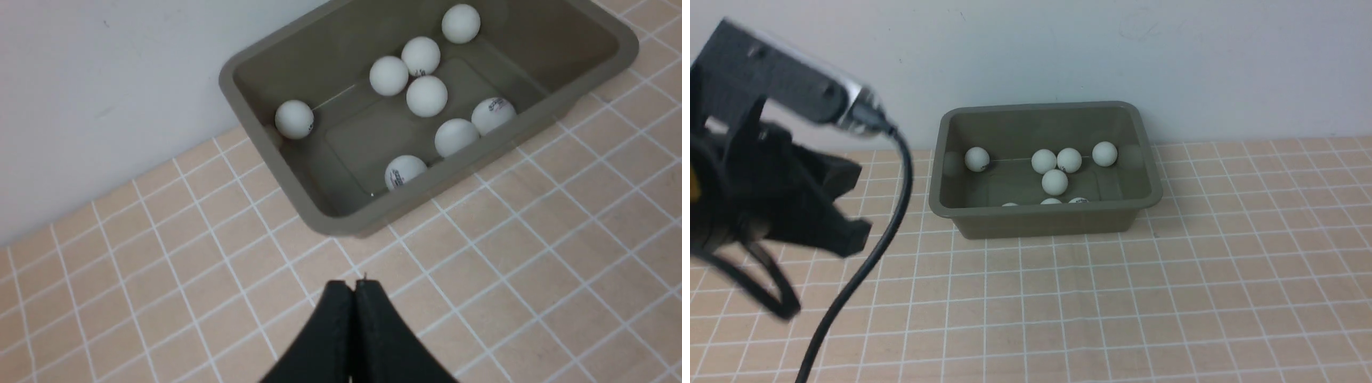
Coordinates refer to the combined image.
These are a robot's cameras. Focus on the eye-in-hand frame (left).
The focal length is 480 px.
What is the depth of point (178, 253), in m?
0.456
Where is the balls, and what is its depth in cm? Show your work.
Position in the image: (426, 96)
Edge pixels: (406, 101), (447, 92)
Apparent span = √((447 - 406)² + (101 - 92)²) = 42 px
Physical span ≈ 4.0 cm
Depth = focal length × physical span / apparent span = 480 × 4.0 / 42 = 45.7 cm
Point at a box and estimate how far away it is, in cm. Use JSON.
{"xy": [330, 220], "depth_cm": 34.3}
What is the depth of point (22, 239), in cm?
49.5
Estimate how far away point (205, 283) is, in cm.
43.4
